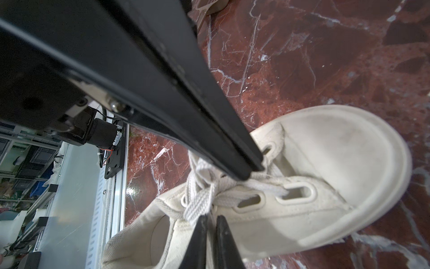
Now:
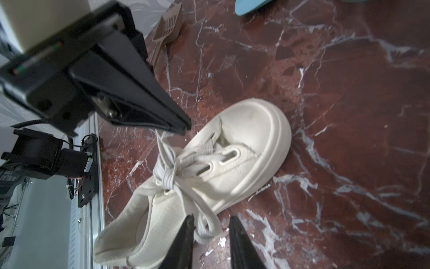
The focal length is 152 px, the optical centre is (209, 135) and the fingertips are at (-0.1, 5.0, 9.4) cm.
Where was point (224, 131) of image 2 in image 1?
[286, 149]
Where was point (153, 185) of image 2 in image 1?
[177, 205]
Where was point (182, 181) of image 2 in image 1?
[217, 210]
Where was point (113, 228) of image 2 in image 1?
[126, 236]
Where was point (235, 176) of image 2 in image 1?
[299, 226]
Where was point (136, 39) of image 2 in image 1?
out of view
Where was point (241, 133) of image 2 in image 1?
[321, 161]
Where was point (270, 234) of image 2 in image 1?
out of view
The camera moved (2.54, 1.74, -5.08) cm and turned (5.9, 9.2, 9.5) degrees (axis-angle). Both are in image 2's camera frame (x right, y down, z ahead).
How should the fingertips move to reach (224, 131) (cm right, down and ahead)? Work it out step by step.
In image 1: (286, 149)
Lens distortion: small
Corrected for the turn = (286, 149) rotated by (-5.9, -9.2, -9.5) degrees = (261, 153)
Disparity in x = 261 − 224 = 37 px
Pixels from centre = 261 − 209 = 52 px
Depth = (focal length × move right − pixels from centre × move ahead) ÷ disparity = (152 × 2.54 − 52 × (-5.08)) ÷ 37 = (386.08 − (-264.16)) ÷ 37 = 650.24 ÷ 37 = 17.6 cm
Right of the camera = (x − centre x) × depth ÷ focal length = (224 − 209) × 17.6 ÷ 152 = 1.7 cm
Down from the camera = (y − centre y) × depth ÷ focal length = (131 − 135) × 17.6 ÷ 152 = -0.5 cm
From the fingertips = (right, down, depth) − fingertips = (1.7, -0.5, 17.6) − (-0.1, 5.0, 9.4) = (1.8, -5.5, 8.2) cm
Between the fingers? no
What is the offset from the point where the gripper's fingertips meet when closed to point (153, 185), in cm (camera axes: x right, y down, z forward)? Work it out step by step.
In image 1: (177, 205)
Lens distortion: small
Corrected for the turn = (177, 205) rotated by (-5.9, -9.2, -9.5) degrees = (163, 236)
Disparity in y = 236 − 185 = 51 px
Pixels from centre = 236 − 135 = 101 px
Depth = (focal length × move down − pixels from centre × move ahead) ÷ disparity = (152 × 1.74 − 101 × (-5.08)) ÷ 51 = (264.48 − (-513.08)) ÷ 51 = 777.56 ÷ 51 = 15.2 cm
Right of the camera ≈ -5.6 cm
Down from the camera ≈ 4.7 cm
From the fingertips = (right, down, depth) − fingertips = (-5.6, 4.7, 15.2) − (-0.1, 5.0, 9.4) = (-5.5, -0.3, 5.8) cm
Between the fingers? no
